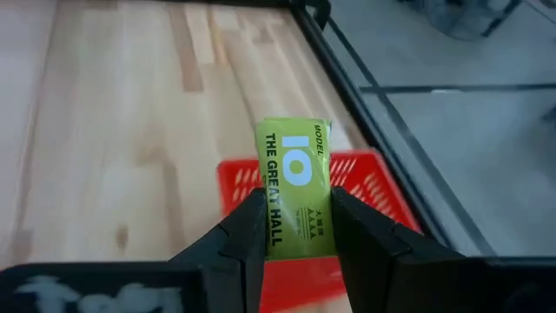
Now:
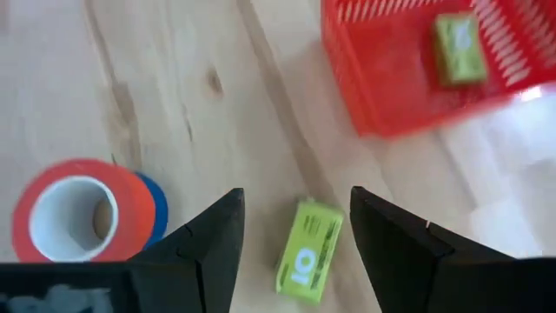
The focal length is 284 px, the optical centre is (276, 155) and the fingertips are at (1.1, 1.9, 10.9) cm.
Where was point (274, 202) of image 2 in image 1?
out of view
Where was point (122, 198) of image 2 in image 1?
out of view
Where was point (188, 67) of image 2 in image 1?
[101, 222]
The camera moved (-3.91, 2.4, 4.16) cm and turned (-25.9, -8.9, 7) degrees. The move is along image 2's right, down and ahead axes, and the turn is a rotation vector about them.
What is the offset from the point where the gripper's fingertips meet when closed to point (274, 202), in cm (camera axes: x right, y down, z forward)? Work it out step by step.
In image 1: out of view, so can't triangulate
Estimated depth ~ 19.7 cm
Right of the camera = (x - centre x) * depth / focal length = (274 - 276) * 19.7 / 284 = -0.1 cm
Down from the camera = (y - centre y) * depth / focal length = (202 - 155) * 19.7 / 284 = 3.3 cm
Offset = (right, down, depth) - fingertips = (-0.1, 3.3, 19.7) - (1.1, 1.9, 10.9) = (-1.2, 1.4, 8.8) cm
Would the fingertips close on that exact spot? no
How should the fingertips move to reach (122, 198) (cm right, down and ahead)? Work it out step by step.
In image 1: out of view, so can't triangulate
Estimated depth ~ 14.5 cm
Right of the camera = (x - centre x) * depth / focal length = (122 - 276) * 14.5 / 284 = -7.9 cm
Down from the camera = (y - centre y) * depth / focal length = (198 - 155) * 14.5 / 284 = 2.2 cm
Offset = (right, down, depth) - fingertips = (-7.9, 2.2, 14.5) - (1.1, 1.9, 10.9) = (-9.0, 0.3, 3.6) cm
Would the fingertips close on that exact spot? no
